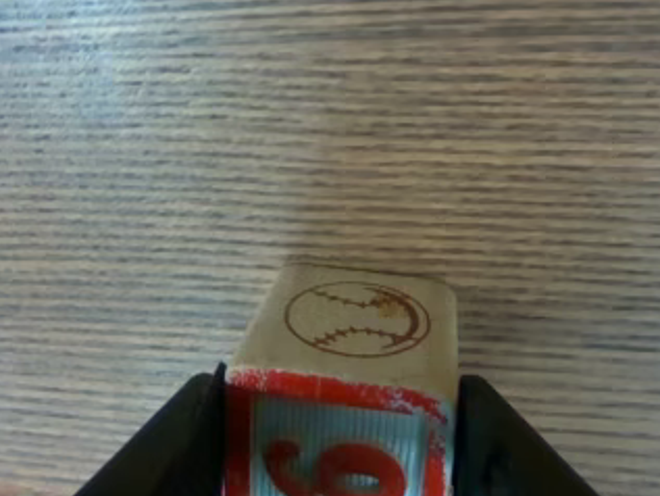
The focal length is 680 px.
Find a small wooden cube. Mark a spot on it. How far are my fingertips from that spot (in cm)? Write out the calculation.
Where the fingertips would meet: pixel (338, 406), depth: about 9.5 cm
Small wooden cube: pixel (342, 378), depth: about 8.5 cm
Forward = object depth - fingertip depth = 8.5 - 9.5 = -1.0 cm
Right of the fingertips: about 0.1 cm
Down from the fingertips: about -0.7 cm
Total distance = sqrt(forward^2 + right^2 + down^2) = sqrt((-1.0)^2 + 0.1^2 + (-0.7)^2) = 1.2 cm
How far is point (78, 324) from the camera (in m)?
0.125
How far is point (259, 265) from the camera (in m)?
0.115
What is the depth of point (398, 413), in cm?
8.3
